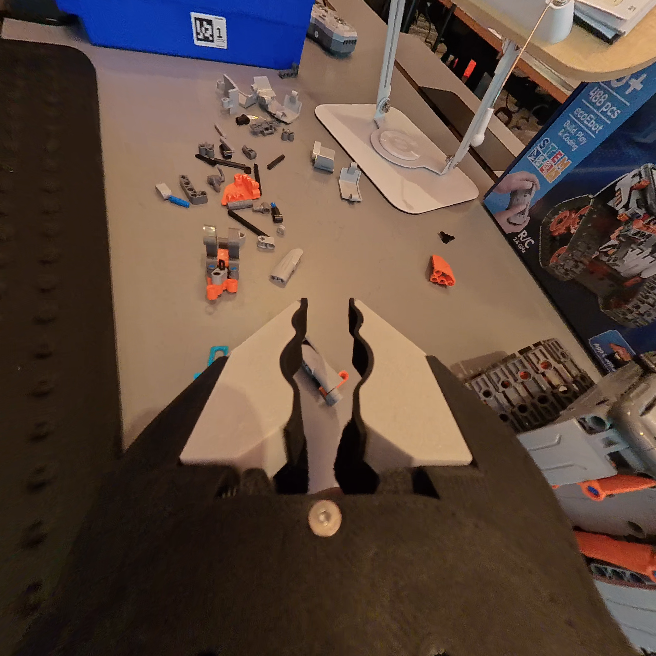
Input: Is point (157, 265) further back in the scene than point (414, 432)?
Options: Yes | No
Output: Yes
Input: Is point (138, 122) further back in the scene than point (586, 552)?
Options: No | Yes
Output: Yes
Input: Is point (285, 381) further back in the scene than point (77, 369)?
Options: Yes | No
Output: No
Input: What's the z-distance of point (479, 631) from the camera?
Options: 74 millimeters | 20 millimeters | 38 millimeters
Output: 38 millimeters
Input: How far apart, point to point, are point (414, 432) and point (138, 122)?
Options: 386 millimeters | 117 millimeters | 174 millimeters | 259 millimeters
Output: 386 millimeters
